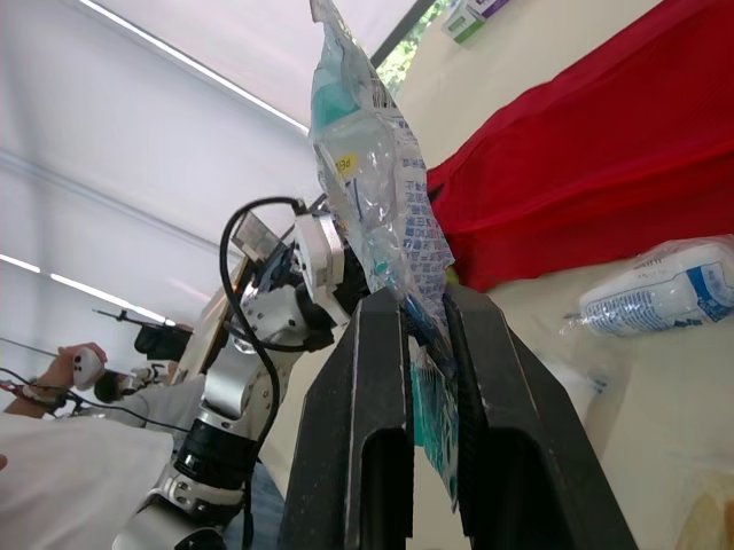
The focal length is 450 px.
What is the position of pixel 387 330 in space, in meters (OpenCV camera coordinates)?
(0.003, 0.009, 0.073)

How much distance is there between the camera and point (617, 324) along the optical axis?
0.214m

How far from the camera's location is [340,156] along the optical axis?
10.7 cm

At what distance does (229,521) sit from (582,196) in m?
0.332

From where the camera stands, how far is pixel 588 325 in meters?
0.228

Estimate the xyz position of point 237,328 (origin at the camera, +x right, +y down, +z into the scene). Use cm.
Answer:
(-9.5, 3.7, 32.5)

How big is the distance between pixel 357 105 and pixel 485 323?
0.063m

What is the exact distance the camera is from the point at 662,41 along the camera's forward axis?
0.263 metres

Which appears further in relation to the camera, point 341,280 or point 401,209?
point 341,280

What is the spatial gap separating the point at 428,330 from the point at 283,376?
0.274 m

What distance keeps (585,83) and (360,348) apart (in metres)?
0.321

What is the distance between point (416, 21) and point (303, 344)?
2.866ft

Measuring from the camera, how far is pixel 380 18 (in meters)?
0.969

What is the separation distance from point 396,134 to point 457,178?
0.333m

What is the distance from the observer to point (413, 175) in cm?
10.1

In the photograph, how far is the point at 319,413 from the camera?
0.206 ft

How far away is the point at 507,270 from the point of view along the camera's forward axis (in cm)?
31.1

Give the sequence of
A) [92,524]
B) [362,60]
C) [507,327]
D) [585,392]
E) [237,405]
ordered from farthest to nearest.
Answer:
[92,524], [237,405], [585,392], [362,60], [507,327]

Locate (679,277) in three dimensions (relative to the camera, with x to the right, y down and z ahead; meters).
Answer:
(0.132, 0.000, 0.188)

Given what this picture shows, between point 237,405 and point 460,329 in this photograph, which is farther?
point 237,405

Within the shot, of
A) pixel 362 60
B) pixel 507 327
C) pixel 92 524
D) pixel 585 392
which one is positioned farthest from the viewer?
pixel 92 524

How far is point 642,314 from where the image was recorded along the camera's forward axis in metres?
0.203
